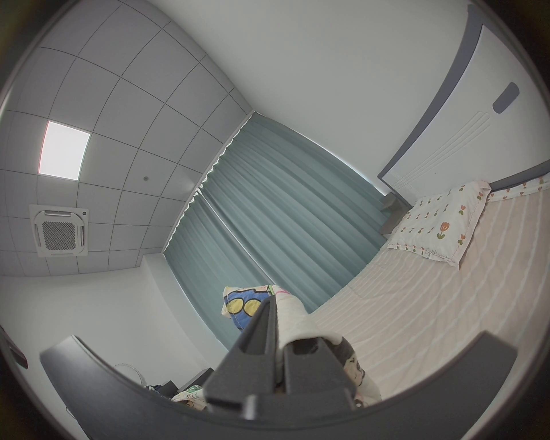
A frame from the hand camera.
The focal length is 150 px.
Is the spot at [145, 224] at a shallower depth than the spot at [174, 274]? Answer yes or no.
Yes

How far is the spot at [142, 179] from where the picture was taken, in m? Leave out the unit.
1.52

hey which is further back, the spot at [326, 182] or the spot at [235, 259]
spot at [235, 259]

